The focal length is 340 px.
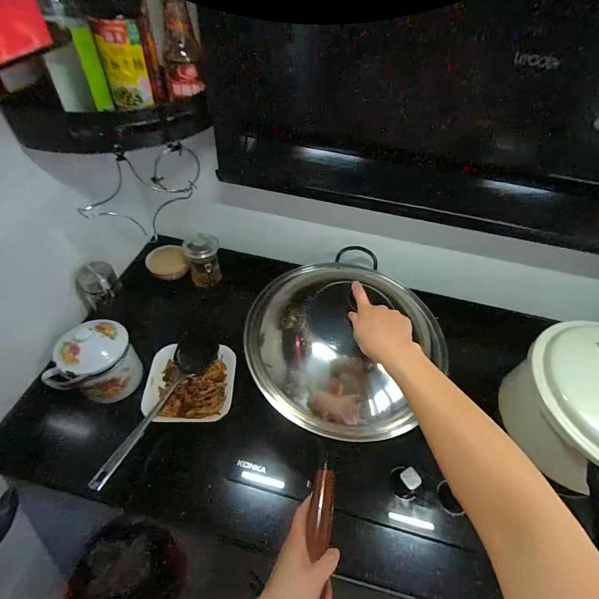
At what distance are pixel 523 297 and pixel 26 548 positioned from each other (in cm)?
122.4

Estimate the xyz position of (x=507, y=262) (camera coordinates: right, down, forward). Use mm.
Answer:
(614, -110, 988)

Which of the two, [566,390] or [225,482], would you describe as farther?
[225,482]

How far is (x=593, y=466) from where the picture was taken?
0.488 meters

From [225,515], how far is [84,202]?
26.97 inches

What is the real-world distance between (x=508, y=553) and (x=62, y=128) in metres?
0.877

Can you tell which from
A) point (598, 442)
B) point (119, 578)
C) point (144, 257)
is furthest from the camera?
point (144, 257)

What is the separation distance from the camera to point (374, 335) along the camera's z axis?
0.451 meters

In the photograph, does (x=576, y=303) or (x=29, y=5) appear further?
(x=576, y=303)

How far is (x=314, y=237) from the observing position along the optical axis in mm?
1031

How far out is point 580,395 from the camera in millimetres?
542

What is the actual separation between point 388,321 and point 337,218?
0.600 m

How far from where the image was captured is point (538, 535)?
0.864 feet

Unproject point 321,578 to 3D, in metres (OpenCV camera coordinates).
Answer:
(0.025, 0.321, 0.385)

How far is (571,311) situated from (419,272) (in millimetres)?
416

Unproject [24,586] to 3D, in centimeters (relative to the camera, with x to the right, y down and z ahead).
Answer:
(-38.0, 39.6, 46.3)

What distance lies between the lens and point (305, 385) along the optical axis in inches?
24.02

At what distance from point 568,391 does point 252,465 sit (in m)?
0.563

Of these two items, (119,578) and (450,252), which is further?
(450,252)

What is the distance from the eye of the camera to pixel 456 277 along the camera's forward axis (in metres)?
1.073

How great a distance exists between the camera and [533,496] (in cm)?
27.7

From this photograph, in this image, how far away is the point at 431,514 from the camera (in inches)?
23.62

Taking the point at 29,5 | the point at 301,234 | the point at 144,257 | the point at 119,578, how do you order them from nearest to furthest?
the point at 29,5
the point at 119,578
the point at 144,257
the point at 301,234
